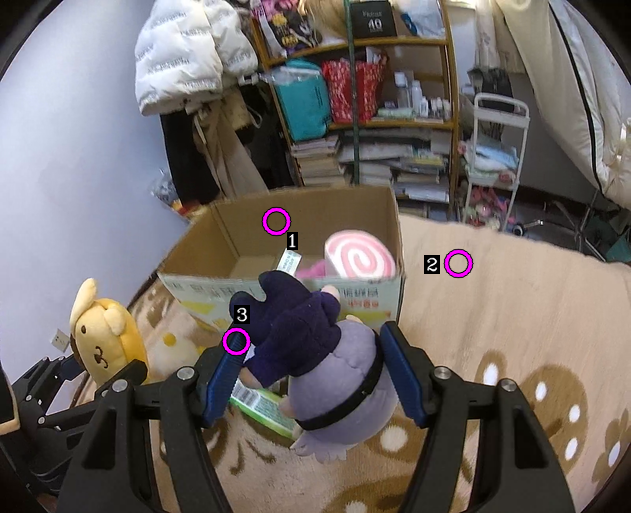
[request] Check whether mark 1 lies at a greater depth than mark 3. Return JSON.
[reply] {"estimate": true}
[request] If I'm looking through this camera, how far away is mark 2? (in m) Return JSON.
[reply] {"estimate_m": 0.295}
